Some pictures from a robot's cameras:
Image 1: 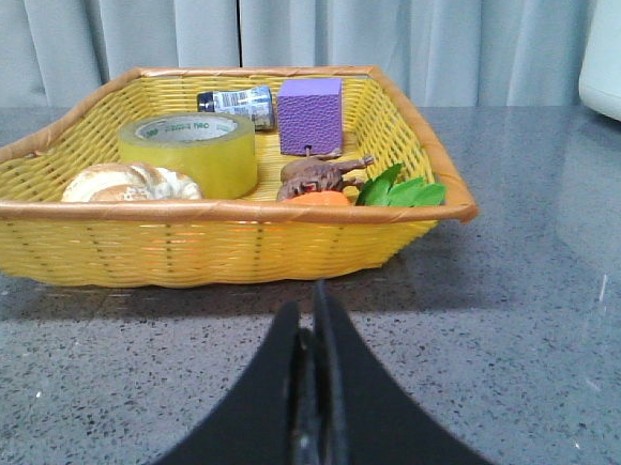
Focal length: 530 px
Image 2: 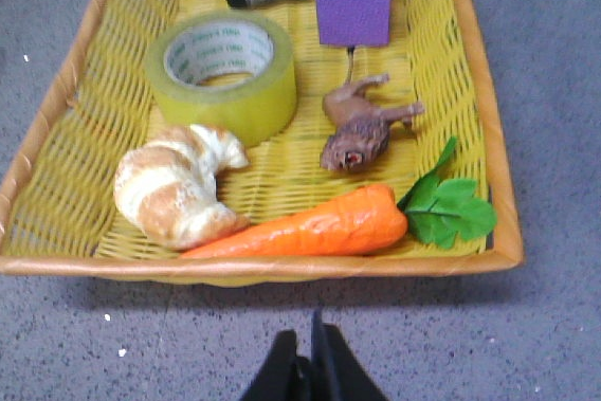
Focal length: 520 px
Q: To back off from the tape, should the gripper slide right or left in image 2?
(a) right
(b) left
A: (a) right
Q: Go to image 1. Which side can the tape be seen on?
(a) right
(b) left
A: (b) left
